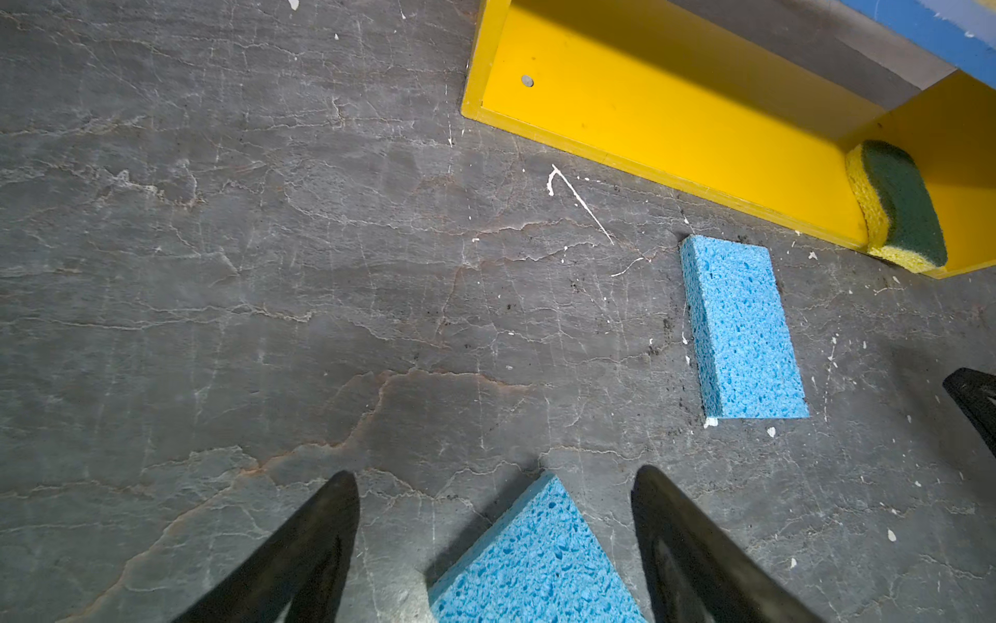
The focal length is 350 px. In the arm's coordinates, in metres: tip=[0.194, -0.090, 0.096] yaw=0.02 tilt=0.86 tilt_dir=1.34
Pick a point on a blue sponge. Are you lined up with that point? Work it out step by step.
Blue sponge: at (748, 370)
Going straight down, the gripper lands at: (442, 469)
Offset right in the image ≈ 0.202 m
Offset up in the image ≈ 0.053 m
Image right, in the arm's axes = (cos(yaw), sin(yaw)) = (cos(0.02), sin(0.02)) = (1.000, 0.020)
Image up, in the arm's axes = (-sin(yaw), cos(yaw)) = (-0.020, 1.000)
Move = offset right × image right + offset up × image up = 0.202 × (1.000, 0.020) + 0.053 × (-0.020, 1.000) = (0.201, 0.057) m
Goal = tip + move = (0.194, -0.090) + (0.201, 0.057) = (0.395, -0.033) m
Length of the move = √(0.201² + 0.057²) = 0.209 m
Lined up (within 0.02 m)? 0.209 ≥ 0.02, so no
